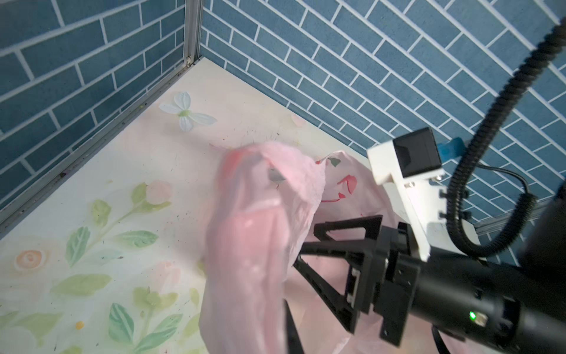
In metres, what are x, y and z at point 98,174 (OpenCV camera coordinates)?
(-0.287, -0.030, 0.322)

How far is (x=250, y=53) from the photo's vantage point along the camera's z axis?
564mm

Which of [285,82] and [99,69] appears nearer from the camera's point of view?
[99,69]

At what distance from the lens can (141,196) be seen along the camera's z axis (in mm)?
330

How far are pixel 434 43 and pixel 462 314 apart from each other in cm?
56.0

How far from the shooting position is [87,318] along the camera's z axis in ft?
0.793

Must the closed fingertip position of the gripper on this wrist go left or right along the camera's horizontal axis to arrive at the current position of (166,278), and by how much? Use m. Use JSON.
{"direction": "left", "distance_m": 0.161}

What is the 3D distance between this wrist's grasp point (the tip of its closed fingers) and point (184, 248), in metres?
0.272

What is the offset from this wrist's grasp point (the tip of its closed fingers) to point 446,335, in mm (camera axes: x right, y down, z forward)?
(122, 42, 45)

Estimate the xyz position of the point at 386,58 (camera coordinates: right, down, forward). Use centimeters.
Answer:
(27.6, -31.3, 49.2)

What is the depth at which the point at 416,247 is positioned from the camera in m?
0.150

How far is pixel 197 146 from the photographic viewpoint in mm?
421

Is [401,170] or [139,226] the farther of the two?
[139,226]

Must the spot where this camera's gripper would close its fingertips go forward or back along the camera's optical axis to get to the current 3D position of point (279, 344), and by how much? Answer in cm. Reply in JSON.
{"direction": "back", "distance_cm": 2.8}

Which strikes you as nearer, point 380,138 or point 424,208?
point 424,208

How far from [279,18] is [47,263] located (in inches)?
24.29

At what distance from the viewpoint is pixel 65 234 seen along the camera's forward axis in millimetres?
270

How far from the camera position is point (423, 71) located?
1.618 feet

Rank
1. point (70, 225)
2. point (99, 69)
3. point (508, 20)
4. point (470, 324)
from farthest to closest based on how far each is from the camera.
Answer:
point (508, 20) → point (99, 69) → point (70, 225) → point (470, 324)

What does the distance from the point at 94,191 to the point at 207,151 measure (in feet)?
0.646

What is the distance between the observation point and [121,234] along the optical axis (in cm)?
29.5

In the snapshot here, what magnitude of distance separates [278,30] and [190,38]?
0.798ft

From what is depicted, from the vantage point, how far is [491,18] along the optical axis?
0.401 m

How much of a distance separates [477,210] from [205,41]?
1.117m

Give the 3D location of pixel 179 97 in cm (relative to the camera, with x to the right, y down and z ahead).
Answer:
(-22.6, -21.1, 46.4)

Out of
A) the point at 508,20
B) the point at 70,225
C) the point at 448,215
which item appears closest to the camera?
the point at 448,215

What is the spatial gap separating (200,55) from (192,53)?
0.041 metres
